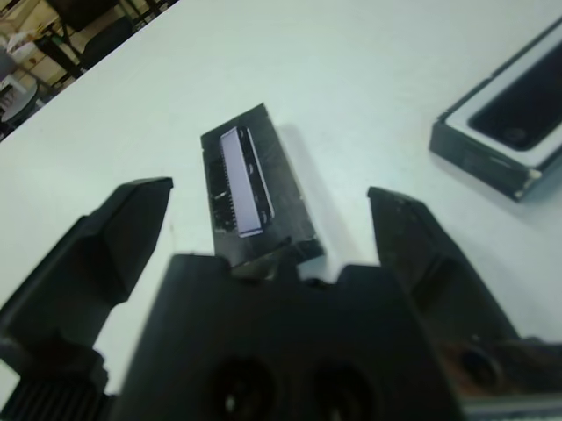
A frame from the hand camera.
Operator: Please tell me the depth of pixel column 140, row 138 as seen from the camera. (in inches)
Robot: 11.3in
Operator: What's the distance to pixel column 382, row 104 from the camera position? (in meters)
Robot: 0.176m
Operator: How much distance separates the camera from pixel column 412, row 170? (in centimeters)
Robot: 14.5cm
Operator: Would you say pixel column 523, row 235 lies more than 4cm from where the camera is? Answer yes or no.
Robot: yes
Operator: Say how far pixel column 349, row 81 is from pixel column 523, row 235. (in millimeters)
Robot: 151mm
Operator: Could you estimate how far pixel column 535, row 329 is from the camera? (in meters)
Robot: 0.094m
